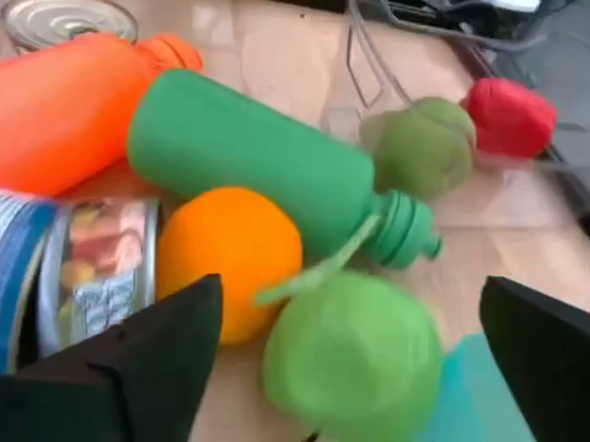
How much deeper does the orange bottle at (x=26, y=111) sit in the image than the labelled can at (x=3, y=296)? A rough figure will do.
7 cm.
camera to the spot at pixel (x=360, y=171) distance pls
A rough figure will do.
21 cm.
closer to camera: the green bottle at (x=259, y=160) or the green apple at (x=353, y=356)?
The green apple.
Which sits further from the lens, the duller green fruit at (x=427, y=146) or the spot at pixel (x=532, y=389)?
The duller green fruit at (x=427, y=146).
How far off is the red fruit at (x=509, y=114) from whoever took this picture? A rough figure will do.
33 cm.
